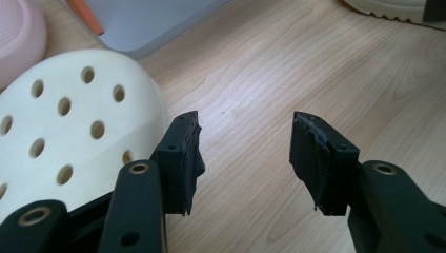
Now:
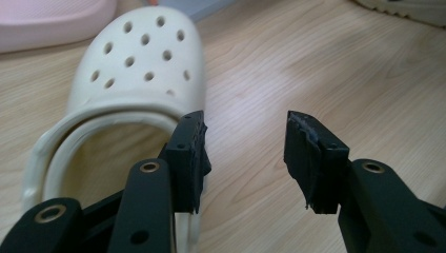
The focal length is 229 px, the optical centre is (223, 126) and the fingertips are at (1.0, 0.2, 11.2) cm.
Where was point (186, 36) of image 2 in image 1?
[128, 93]
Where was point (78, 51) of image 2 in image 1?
out of view
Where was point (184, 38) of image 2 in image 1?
[125, 97]
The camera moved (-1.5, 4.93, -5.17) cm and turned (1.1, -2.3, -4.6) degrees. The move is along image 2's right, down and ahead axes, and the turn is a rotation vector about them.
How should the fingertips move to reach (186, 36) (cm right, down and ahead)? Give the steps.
Match in image 1: (128, 93)
Lens distortion: small
Without the rotation = (128, 93) rotated by (-1.1, 2.3, 4.6) degrees = (142, 91)
Parallax in y = 91 - 36 = 55 px
Pixels from centre = 91 - 126 = -35 px
Depth = (focal length * move down - pixels from centre * move ahead) / parallax = (229 * 4.93 - (-35) * (-5.17)) / 55 = (1128.97 - 180.95) / 55 = 948.02 / 55 = 17.2 cm
Right of the camera = (x - centre x) * depth / focal length = (186 - 223) * 17.2 / 229 = -2.8 cm
Down from the camera = (y - centre y) * depth / focal length = (36 - 126) * 17.2 / 229 = -6.8 cm
Offset = (right, down, depth) - fingertips = (-2.8, -6.8, 17.2) - (1.0, 0.2, 11.2) = (-3.8, -7.0, 6.0) cm
Between the fingers? no
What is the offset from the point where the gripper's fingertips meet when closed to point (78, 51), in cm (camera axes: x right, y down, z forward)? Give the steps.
Match in image 1: out of view, so can't triangulate
Estimated depth: about 22.5 cm
Right of the camera: about -14.4 cm
Down from the camera: about -7.5 cm
Offset = (right, down, depth) - fingertips = (-14.4, -7.5, 22.5) - (1.0, 0.2, 11.2) = (-15.4, -7.7, 11.3) cm
Between the fingers? no
